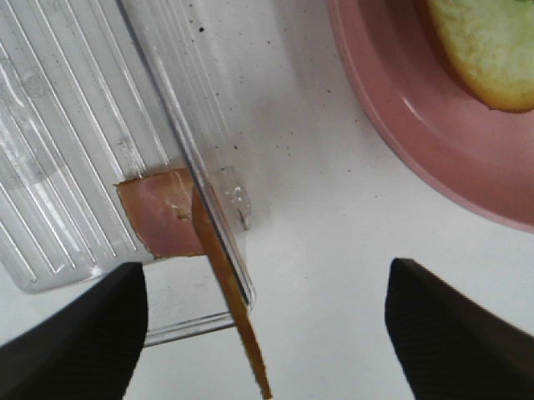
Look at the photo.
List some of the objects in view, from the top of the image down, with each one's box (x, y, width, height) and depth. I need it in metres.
- pink plate: [329, 0, 205, 232]; 0.166 m
- clear plastic container: [0, 0, 254, 345]; 0.172 m

